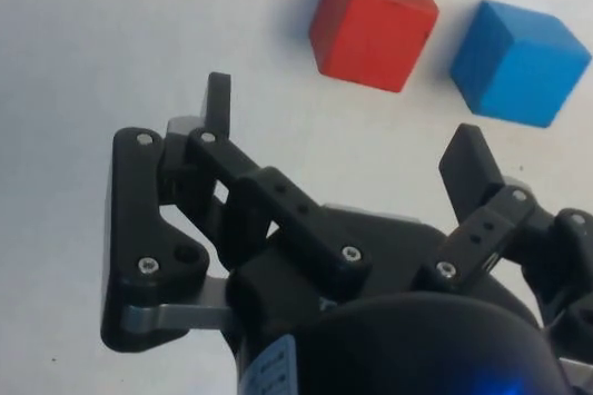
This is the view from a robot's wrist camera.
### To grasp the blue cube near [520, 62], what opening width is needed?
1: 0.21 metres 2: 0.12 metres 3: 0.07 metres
3

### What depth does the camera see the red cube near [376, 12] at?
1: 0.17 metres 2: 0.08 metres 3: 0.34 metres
3

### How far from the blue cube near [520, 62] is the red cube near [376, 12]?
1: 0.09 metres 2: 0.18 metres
1

